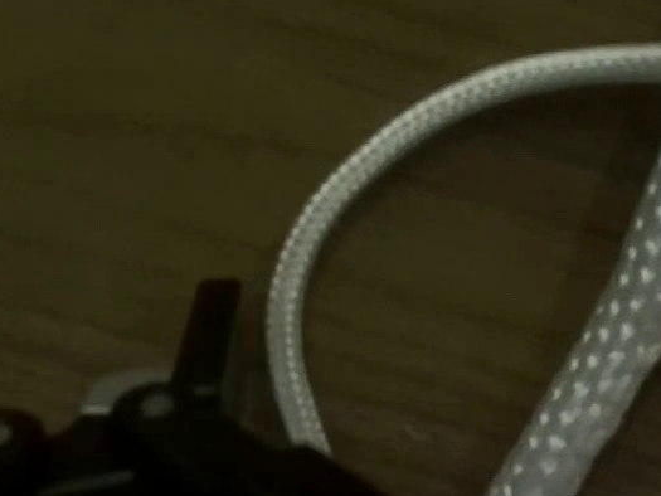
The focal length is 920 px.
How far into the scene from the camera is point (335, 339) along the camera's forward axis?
17.6cm

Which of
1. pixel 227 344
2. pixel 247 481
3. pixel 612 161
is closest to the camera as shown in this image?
pixel 247 481

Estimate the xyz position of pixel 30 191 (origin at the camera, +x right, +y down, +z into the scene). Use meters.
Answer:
(-0.055, -0.010, 0.169)

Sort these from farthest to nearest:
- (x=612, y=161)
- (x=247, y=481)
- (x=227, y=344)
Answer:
(x=612, y=161) > (x=227, y=344) > (x=247, y=481)

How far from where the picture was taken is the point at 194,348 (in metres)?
0.133

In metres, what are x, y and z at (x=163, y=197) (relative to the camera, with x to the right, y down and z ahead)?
(-0.031, -0.009, 0.168)

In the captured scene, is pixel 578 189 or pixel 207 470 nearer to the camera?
pixel 207 470

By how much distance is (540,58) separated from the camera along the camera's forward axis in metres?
0.152

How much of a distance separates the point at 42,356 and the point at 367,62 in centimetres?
8.4

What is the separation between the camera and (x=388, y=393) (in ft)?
0.586

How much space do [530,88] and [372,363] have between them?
0.195ft

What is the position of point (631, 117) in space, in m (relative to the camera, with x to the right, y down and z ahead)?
(0.052, -0.023, 0.160)

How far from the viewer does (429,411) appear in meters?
0.179

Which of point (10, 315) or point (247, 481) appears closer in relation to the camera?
point (247, 481)

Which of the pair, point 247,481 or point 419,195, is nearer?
point 247,481

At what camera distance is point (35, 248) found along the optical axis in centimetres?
17.3

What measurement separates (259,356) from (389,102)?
5.4 centimetres

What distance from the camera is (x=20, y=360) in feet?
0.591

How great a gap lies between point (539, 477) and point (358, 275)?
0.050 metres

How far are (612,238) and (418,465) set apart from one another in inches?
2.27

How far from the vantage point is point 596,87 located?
0.158m

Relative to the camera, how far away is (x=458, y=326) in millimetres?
174
